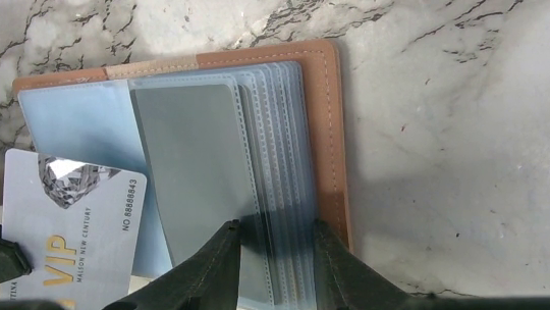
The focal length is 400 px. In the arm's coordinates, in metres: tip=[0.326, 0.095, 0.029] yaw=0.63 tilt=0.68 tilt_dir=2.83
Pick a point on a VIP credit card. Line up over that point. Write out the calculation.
VIP credit card: at (71, 213)
Spot straight below the gripper: (279, 230)
Error right in the picture ≈ -0.089 m
Error up in the picture ≈ 0.000 m
Picture right, in the arm's axes = (cos(yaw), sin(yaw)) = (cos(0.63), sin(0.63)) = (0.808, 0.589)
Picture up, in the arm's axes = (-sin(yaw), cos(yaw)) = (-0.589, 0.808)
Move = error right * picture right + error up * picture up = -0.089 * (0.808, 0.589) + 0.000 * (-0.589, 0.808) = (-0.072, -0.052) m
Goal = tip + move = (0.326, 0.095) + (-0.072, -0.052) = (0.254, 0.043) m
Distance to move = sqrt((-0.072)^2 + (-0.052)^2) = 0.089 m
Lined up already (within 0.02 m)? 0.089 >= 0.02, so no
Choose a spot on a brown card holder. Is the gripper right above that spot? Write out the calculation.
Brown card holder: at (316, 55)
Spot straight below the gripper: (279, 230)
Error right in the picture ≈ 0.011 m
Error up in the picture ≈ 0.063 m
Picture right, in the arm's axes = (cos(yaw), sin(yaw)) = (cos(0.63), sin(0.63)) = (0.808, 0.589)
Picture up, in the arm's axes = (-sin(yaw), cos(yaw)) = (-0.589, 0.808)
Move = error right * picture right + error up * picture up = 0.011 * (0.808, 0.589) + 0.063 * (-0.589, 0.808) = (-0.028, 0.057) m
Goal = tip + move = (0.326, 0.095) + (-0.028, 0.057) = (0.298, 0.152) m
Distance to move = sqrt((-0.028)^2 + 0.057^2) = 0.064 m
Lined up (within 0.02 m)? 0.064 >= 0.02, so no
